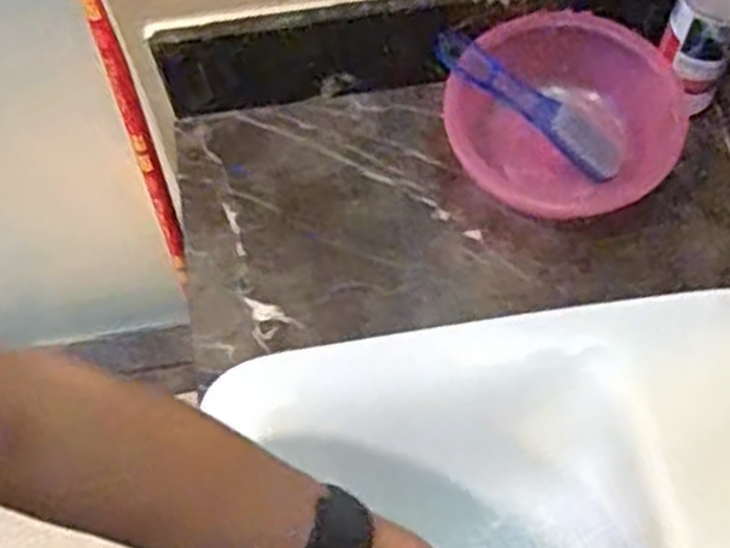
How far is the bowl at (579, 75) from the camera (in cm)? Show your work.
Edge pixels: (442, 115), (689, 115)
True size ≈ 21.2 cm
Size in pixels = 689 - 442 = 247 px
Focal length ≈ 930 px
Distance from the camera = focal length × true size / size in pixels = 930 × 21.2 / 247 = 79.8 cm
